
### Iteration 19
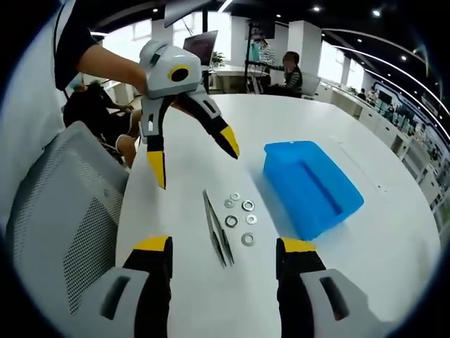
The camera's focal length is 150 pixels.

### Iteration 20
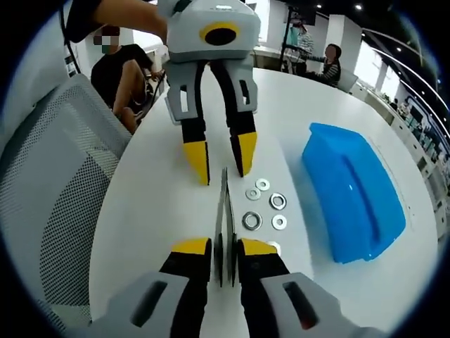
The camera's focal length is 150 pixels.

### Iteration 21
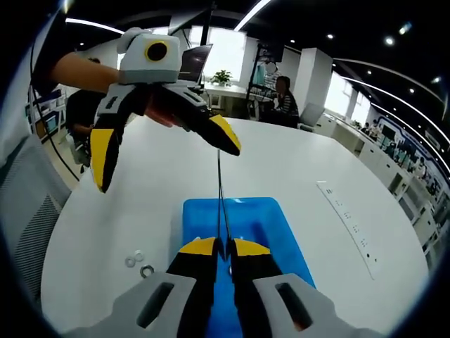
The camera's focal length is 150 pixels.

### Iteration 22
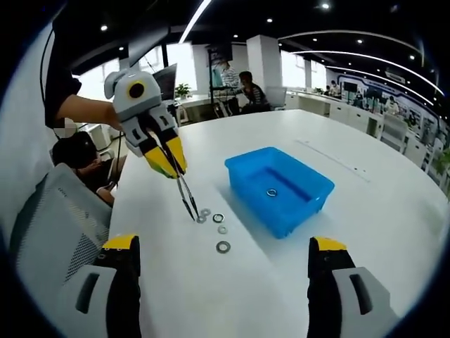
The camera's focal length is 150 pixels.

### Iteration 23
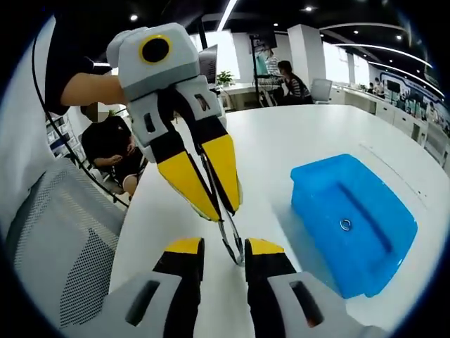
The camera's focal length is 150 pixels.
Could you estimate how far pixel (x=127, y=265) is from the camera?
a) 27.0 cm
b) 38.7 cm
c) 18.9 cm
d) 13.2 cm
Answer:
d
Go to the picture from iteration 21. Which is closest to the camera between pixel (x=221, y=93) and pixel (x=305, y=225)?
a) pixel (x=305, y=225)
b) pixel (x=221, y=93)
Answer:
a
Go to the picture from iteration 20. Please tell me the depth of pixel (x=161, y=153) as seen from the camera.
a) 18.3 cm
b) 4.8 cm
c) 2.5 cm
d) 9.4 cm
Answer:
a
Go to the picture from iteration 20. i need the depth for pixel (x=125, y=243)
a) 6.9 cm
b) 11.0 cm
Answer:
b
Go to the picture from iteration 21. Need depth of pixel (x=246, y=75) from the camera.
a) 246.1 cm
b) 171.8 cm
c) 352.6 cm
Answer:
c
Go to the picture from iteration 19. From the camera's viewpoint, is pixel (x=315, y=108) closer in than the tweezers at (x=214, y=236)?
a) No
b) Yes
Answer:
a
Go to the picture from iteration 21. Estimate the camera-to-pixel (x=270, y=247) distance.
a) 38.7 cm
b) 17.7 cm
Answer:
b
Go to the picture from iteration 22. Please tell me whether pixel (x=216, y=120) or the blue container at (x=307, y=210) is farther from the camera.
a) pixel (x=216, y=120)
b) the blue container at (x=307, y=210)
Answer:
a
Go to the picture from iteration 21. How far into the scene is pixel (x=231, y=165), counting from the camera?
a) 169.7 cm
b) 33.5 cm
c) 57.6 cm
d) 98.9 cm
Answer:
b
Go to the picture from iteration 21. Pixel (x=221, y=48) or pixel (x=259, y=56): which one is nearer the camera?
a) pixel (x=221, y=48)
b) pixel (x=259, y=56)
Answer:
b
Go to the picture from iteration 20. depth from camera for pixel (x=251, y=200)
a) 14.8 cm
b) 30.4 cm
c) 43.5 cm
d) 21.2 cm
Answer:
a
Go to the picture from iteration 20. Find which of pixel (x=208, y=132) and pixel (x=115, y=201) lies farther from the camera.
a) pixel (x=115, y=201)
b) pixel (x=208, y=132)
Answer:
b
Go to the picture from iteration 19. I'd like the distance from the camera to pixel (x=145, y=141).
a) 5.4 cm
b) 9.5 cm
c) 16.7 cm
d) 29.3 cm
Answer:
c
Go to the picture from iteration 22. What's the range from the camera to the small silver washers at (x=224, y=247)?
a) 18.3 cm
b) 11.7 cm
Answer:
a
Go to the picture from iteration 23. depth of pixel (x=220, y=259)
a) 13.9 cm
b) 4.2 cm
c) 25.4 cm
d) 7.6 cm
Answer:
a
